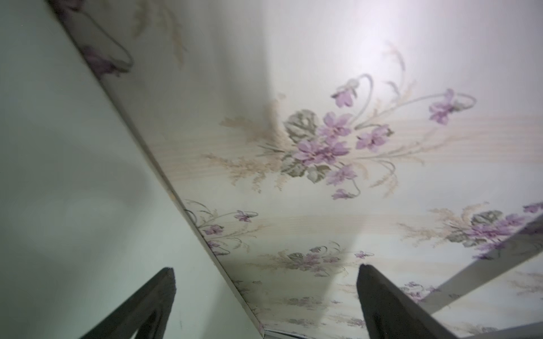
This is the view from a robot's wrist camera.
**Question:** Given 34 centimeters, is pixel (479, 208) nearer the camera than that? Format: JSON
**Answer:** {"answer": true}

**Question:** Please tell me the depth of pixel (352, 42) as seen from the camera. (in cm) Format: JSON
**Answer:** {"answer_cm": 10.0}

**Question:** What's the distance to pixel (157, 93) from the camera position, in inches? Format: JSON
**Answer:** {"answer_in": 4.6}

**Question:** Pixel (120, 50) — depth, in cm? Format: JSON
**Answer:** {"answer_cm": 9.9}

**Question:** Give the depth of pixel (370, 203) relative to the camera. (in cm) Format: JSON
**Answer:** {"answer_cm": 19.1}

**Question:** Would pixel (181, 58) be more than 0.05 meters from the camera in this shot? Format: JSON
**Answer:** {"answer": true}

